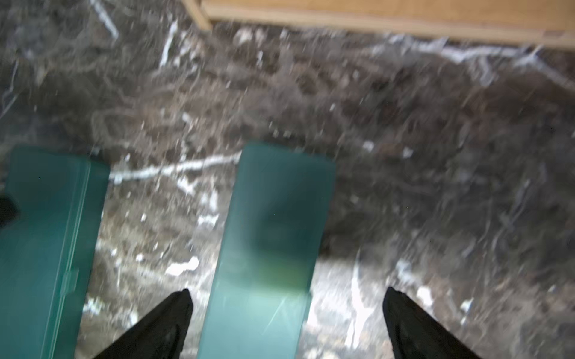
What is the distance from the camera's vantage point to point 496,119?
143 millimetres

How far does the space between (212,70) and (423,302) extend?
0.788ft

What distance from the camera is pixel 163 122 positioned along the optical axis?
0.593 feet

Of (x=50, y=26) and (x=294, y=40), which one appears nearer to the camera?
(x=294, y=40)

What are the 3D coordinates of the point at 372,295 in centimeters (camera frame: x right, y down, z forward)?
(6.7, 8.0, 15.3)

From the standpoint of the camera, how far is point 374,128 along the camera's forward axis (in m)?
0.155

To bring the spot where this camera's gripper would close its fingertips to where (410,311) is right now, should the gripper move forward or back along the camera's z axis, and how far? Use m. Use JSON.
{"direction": "back", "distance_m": 0.019}

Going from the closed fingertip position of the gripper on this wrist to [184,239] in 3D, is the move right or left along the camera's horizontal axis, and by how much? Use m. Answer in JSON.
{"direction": "left", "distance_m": 0.088}

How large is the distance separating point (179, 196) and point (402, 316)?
0.174 meters

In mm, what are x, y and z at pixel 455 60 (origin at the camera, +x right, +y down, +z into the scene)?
(125, -83, 147)

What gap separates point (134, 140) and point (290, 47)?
6.28 inches

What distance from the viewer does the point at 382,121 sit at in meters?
0.154

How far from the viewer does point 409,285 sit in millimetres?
149

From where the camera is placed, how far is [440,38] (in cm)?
14.8

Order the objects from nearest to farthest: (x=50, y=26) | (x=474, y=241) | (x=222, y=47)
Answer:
1. (x=474, y=241)
2. (x=222, y=47)
3. (x=50, y=26)

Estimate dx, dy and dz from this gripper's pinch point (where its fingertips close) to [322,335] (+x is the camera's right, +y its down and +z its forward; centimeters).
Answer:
(2.9, 6.1, 6.3)

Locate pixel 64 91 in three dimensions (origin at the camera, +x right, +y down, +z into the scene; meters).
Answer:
(-0.215, -0.083, 0.197)

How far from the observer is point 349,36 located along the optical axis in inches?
6.23

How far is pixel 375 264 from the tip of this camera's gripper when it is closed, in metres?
0.090

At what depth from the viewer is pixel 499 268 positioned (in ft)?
0.463

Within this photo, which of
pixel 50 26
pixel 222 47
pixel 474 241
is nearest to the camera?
pixel 474 241

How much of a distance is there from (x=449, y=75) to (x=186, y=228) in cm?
23.5

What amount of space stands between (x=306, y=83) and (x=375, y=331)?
0.614 ft

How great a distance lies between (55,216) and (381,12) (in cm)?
28.2

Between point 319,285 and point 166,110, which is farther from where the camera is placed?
point 166,110

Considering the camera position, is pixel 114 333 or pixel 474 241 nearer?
pixel 474 241

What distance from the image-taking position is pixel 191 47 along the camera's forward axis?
178 mm
